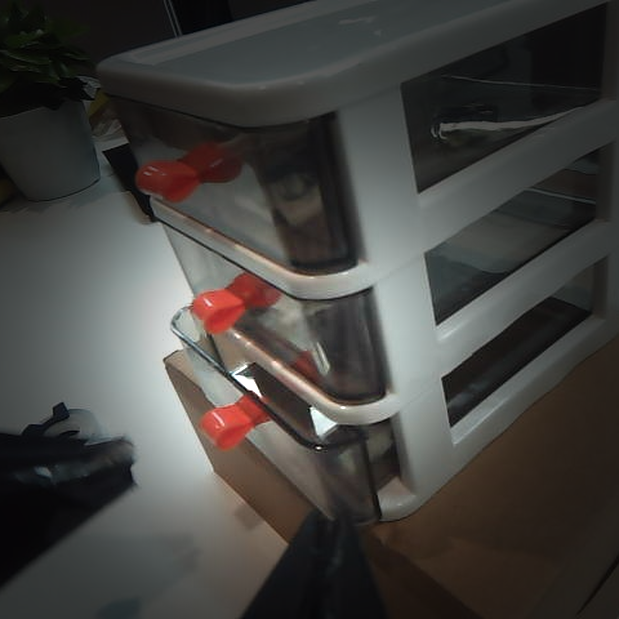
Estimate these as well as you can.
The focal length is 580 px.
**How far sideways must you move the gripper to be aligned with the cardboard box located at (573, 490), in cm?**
Approximately 7.5 centimeters to the right.

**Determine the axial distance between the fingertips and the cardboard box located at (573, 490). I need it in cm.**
Roughly 8.7 centimeters ahead of the tips.

